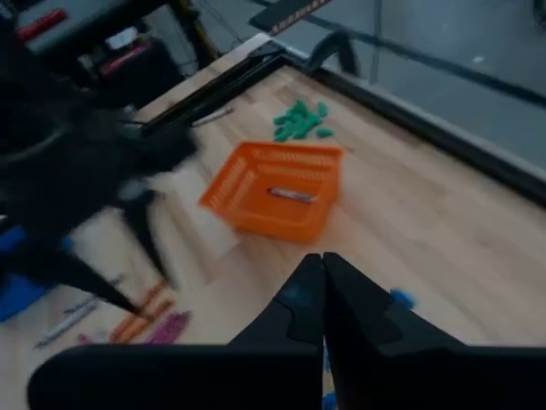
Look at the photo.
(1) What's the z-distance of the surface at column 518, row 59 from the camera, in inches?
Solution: About 69.2 in
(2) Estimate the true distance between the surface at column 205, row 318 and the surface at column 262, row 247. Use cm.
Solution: About 10.2 cm
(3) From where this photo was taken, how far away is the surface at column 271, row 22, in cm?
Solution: About 296.8 cm
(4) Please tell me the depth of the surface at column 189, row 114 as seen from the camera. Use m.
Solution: About 0.682 m
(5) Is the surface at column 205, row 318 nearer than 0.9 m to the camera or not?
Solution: Yep
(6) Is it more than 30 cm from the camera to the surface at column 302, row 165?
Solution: Yep
